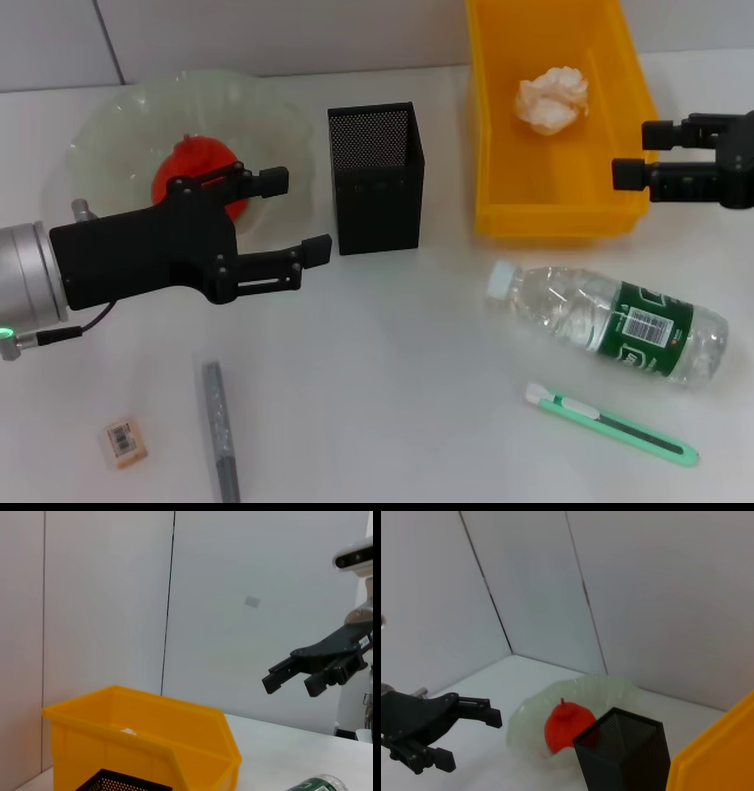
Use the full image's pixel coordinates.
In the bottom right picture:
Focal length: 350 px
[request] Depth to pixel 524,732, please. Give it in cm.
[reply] Close to 56.5 cm.
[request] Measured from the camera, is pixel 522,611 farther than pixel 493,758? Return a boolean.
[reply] true
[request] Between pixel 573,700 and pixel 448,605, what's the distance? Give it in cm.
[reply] They're about 46.0 cm apart.
